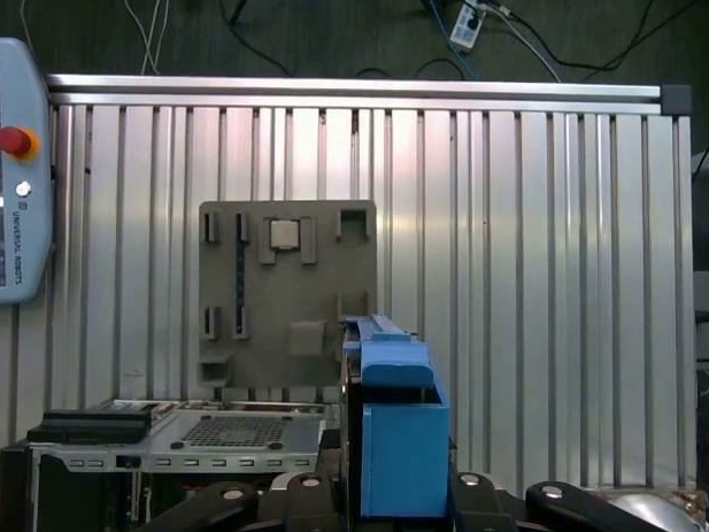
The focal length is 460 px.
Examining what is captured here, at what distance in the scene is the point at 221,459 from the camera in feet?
1.173

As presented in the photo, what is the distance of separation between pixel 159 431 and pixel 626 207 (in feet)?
1.903

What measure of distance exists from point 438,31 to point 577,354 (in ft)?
3.999

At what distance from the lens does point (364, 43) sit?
4.680 feet

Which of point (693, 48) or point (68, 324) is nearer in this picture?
point (68, 324)

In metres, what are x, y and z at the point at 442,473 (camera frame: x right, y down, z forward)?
(0.021, 0.051, 0.109)

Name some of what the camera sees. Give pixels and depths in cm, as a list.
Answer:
- teach pendant (9, 167): 49.9 cm
- blue carrier (395, 436): 11.0 cm

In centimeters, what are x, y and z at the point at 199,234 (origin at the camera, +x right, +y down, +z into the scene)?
(-18.0, -3.6, 52.7)

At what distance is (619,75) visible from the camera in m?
1.448

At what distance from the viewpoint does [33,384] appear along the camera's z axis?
1.726 feet

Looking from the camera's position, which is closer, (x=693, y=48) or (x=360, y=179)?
(x=360, y=179)

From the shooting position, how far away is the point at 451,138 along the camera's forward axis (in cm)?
56.0

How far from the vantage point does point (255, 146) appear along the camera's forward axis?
55.2 cm

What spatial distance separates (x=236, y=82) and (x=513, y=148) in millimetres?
347

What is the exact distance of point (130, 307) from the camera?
1.755ft

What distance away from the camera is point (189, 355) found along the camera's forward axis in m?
0.534

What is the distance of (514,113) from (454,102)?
75mm
